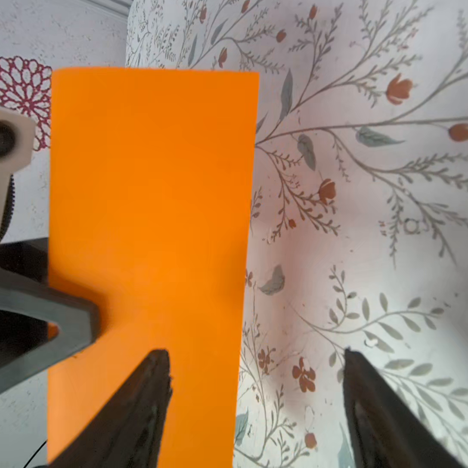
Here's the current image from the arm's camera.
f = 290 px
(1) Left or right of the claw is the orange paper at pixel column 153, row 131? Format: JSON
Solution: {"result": "left"}
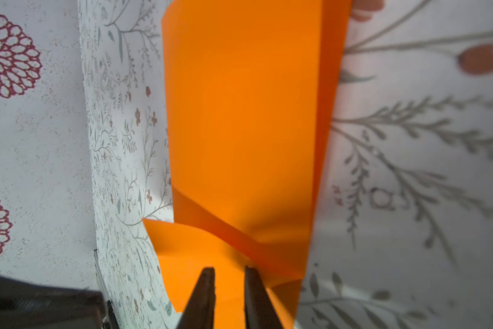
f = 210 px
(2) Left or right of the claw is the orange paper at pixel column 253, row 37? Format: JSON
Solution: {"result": "right"}
